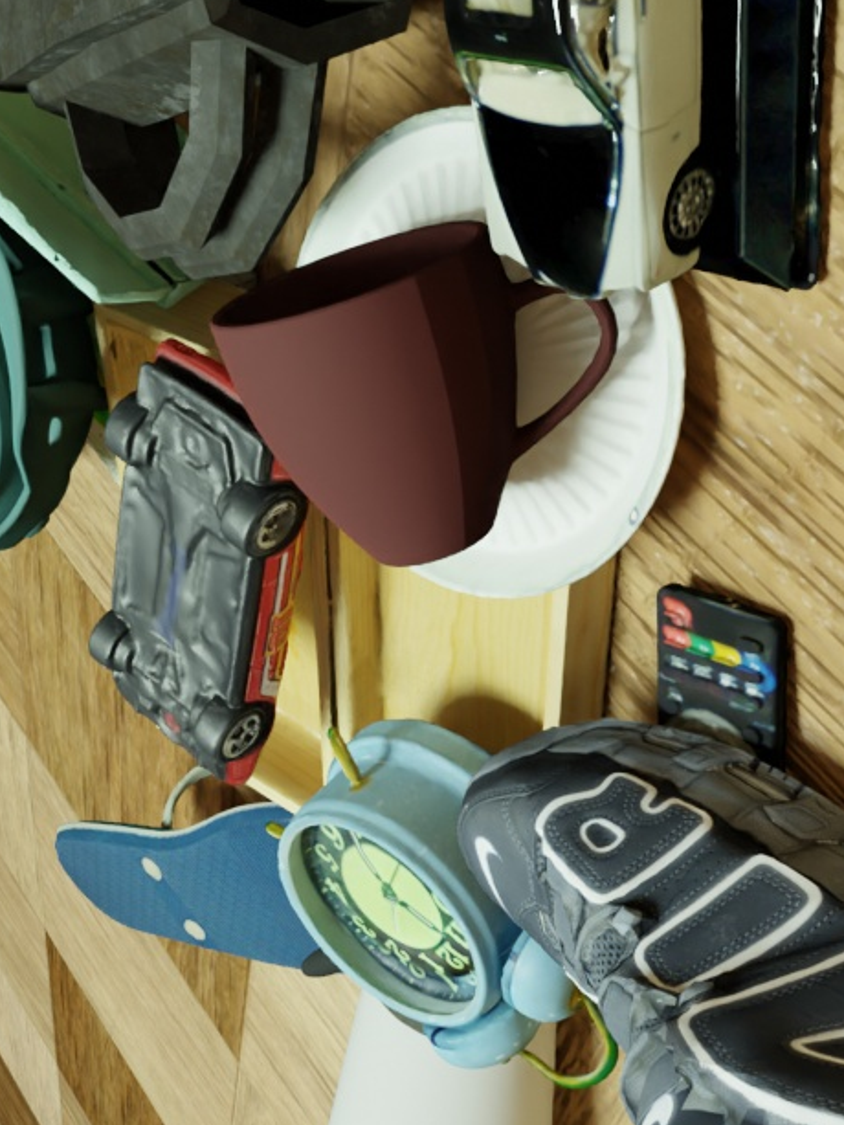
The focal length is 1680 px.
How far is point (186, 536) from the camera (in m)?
0.642
